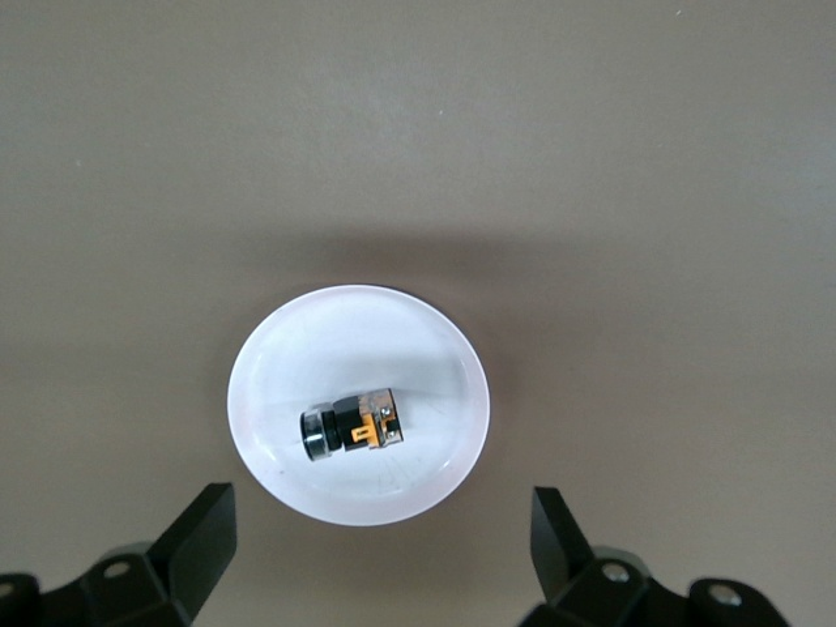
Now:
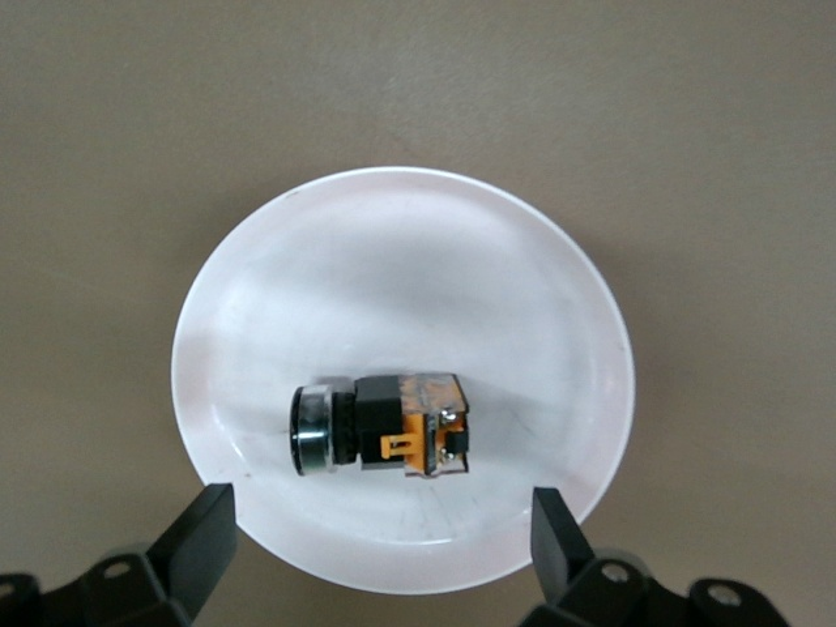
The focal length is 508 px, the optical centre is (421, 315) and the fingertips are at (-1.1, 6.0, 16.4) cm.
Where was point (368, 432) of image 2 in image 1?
[344, 429]
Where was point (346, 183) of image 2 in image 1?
[309, 298]
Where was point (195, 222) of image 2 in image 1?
[226, 332]
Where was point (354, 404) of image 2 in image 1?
[334, 416]
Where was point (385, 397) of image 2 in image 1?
[351, 409]
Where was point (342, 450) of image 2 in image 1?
[332, 442]
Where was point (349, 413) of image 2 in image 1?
[332, 421]
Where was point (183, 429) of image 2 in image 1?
[240, 451]
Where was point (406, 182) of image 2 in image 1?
[341, 292]
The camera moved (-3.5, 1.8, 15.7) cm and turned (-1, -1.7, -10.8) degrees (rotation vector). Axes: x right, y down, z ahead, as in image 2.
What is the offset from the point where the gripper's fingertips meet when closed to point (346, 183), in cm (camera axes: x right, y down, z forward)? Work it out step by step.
In image 1: (309, 298)
Lens distortion: small
Without the rotation = (309, 298) rotated by (1, 1.7, 10.8) degrees = (330, 270)
Disparity in y = 270 - 183 = 87 px
Pixels from centre = 270 - 315 = -45 px
Depth = (focal length * move down - pixels from centre * move ahead) / disparity = (508 * 1.8 - (-45) * 15.7) / 87 = (914.4 - (-706.5)) / 87 = 1620.9 / 87 = 18.6 cm
Right of the camera = (x - centre x) * depth / focal length = (346 - 421) * 18.6 / 508 = -2.7 cm
Down from the camera = (y - centre y) * depth / focal length = (183 - 315) * 18.6 / 508 = -4.8 cm
Offset = (right, down, depth) - fingertips = (-2.7, -4.8, 18.6) - (-1.1, 6.0, 16.4) = (-1.6, -10.8, 2.2) cm
Between the fingers? no
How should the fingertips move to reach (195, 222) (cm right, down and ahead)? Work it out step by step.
In image 1: (226, 332)
Lens distortion: small
Without the rotation = (226, 332) rotated by (1, 1.7, 10.8) degrees = (244, 288)
Disparity in y = 288 - 222 = 66 px
Pixels from centre = 288 - 315 = -27 px
Depth = (focal length * move down - pixels from centre * move ahead) / disparity = (508 * 1.8 - (-27) * 15.7) / 66 = (914.4 - (-423.9)) / 66 = 1338.3 / 66 = 20.3 cm
Right of the camera = (x - centre x) * depth / focal length = (195 - 421) * 20.3 / 508 = -9.0 cm
Down from the camera = (y - centre y) * depth / focal length = (222 - 315) * 20.3 / 508 = -3.7 cm
Offset = (right, down, depth) - fingertips = (-9.0, -3.7, 20.3) - (-1.1, 6.0, 16.4) = (-7.9, -9.7, 3.9) cm
Between the fingers? no
